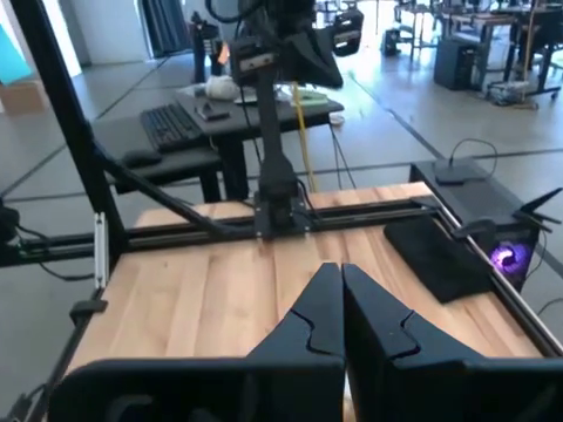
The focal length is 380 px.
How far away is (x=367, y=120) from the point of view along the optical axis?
4.046 meters

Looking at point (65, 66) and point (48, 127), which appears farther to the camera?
point (48, 127)

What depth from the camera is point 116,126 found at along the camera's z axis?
4.428 feet

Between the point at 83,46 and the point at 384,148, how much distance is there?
472.3cm

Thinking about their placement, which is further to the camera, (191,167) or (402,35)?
(402,35)

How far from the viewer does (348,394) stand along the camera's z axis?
1.685 ft

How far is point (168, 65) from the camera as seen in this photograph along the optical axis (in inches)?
219.30

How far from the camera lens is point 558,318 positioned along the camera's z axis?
1.584 metres

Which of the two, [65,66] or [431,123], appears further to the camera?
[431,123]

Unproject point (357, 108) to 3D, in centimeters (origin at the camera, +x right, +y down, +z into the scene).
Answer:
(88.8, -119.4, 442.8)

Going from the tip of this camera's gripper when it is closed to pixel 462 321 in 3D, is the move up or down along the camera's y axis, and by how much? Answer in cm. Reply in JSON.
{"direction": "down", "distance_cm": 16.3}

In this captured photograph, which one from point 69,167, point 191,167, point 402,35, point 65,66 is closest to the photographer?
point 65,66

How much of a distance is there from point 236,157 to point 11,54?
496.0 centimetres

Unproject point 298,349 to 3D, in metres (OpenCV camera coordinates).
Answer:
(0.003, 0.022, 0.060)

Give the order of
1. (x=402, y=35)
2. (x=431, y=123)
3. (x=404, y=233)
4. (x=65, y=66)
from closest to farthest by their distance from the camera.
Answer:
1. (x=65, y=66)
2. (x=404, y=233)
3. (x=431, y=123)
4. (x=402, y=35)

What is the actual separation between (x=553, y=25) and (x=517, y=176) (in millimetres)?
2202

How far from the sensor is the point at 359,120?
406.5cm

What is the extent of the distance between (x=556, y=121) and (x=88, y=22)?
5.961 m

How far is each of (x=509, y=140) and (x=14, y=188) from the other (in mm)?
4169

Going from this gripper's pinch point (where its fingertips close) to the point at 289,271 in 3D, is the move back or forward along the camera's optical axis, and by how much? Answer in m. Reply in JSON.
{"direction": "forward", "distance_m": 0.649}

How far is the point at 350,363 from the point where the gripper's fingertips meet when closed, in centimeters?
2.5

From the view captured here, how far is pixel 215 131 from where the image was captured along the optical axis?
1.105 meters

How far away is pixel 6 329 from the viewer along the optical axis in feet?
5.273

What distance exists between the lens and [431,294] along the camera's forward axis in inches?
26.23

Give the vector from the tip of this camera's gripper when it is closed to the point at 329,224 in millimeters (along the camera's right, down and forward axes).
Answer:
(91, 11, 758)

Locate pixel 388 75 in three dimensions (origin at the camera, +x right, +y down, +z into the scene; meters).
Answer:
(1.577, -1.981, 5.522)

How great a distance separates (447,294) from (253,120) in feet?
2.426
